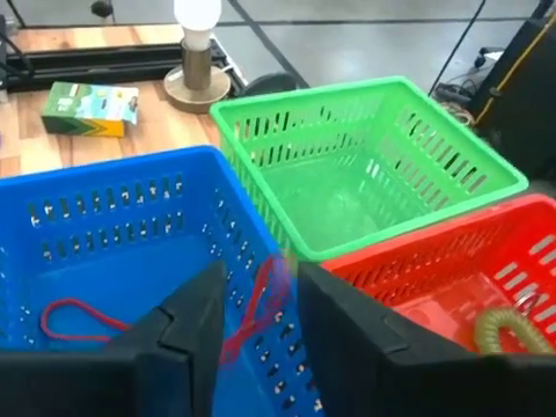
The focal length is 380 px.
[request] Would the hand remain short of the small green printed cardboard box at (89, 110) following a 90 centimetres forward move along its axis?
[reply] Nope
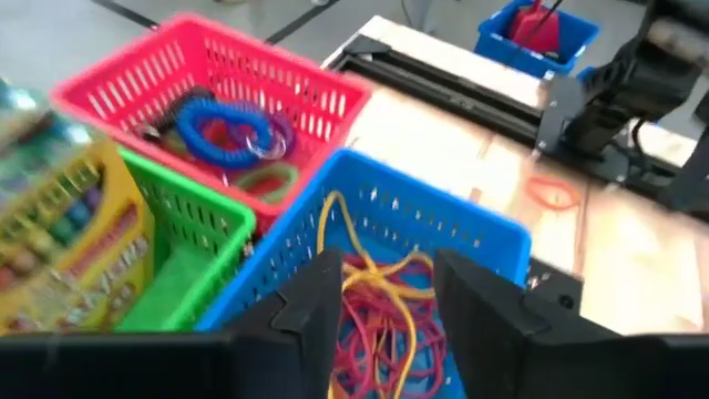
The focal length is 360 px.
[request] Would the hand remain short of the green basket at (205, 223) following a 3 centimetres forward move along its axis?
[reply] Yep
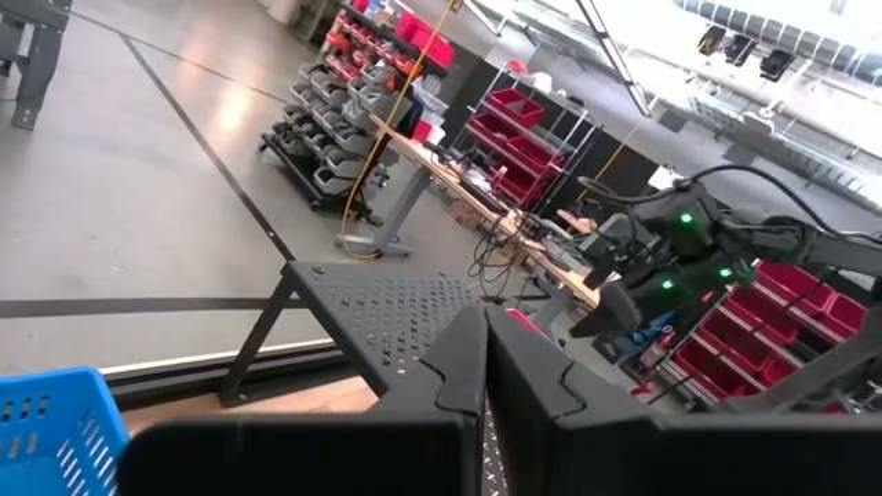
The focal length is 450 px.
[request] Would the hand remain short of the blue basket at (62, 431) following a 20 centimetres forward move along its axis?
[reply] Nope
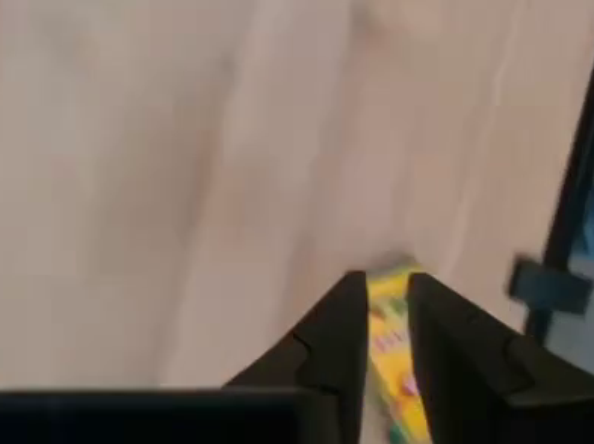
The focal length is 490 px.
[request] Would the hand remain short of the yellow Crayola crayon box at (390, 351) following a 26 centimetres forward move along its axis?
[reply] Nope
